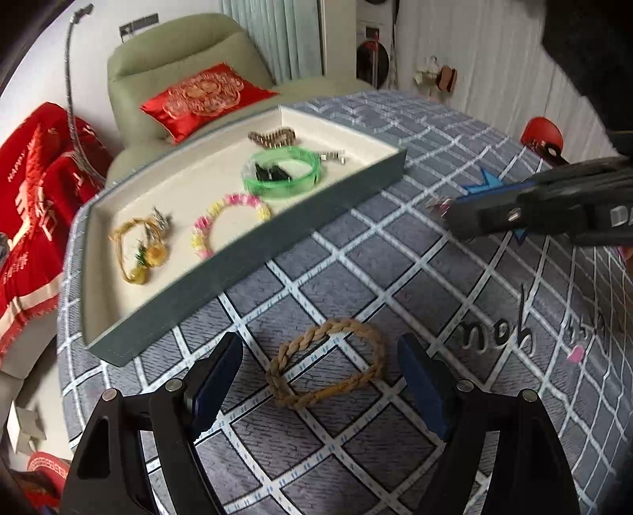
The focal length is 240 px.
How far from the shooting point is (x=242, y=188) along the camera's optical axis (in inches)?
8.86

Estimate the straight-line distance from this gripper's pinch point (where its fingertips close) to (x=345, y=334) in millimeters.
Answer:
18

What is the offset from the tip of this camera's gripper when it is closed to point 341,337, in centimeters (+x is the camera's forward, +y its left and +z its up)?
(0.8, -1.3, -0.4)

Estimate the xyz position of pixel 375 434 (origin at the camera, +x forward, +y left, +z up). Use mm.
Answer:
(104, -29, -85)

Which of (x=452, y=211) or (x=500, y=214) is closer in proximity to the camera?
(x=500, y=214)

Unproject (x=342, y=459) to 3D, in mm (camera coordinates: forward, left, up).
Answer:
(97, -12, -96)

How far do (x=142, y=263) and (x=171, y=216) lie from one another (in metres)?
0.068

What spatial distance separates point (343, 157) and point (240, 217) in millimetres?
135

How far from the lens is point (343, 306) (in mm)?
150

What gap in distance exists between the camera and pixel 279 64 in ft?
3.066

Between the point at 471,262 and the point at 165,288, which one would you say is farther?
the point at 471,262

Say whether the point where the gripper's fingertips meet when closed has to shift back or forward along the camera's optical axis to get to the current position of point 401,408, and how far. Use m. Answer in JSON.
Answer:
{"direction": "back", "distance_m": 0.019}

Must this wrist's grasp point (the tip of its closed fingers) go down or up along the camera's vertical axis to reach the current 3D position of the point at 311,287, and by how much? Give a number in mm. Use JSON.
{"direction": "up", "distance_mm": 24}

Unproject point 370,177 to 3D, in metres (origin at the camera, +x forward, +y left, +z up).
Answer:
(0.188, -0.042, 0.077)

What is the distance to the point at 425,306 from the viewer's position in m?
0.147

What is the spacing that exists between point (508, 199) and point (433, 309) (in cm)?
8.7

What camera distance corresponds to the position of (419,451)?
95 mm

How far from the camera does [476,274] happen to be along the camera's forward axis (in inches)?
6.27

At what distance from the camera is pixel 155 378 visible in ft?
0.401

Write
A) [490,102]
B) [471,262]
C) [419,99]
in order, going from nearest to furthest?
1. [471,262]
2. [419,99]
3. [490,102]

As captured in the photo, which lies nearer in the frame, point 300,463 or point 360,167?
point 300,463

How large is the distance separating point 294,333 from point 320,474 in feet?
0.274

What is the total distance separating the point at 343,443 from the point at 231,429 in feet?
0.200

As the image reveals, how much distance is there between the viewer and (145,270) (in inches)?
6.34

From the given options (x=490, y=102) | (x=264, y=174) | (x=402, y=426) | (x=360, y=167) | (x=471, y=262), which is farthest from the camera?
(x=490, y=102)

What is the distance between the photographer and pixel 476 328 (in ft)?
0.441

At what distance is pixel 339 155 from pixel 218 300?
0.201 m
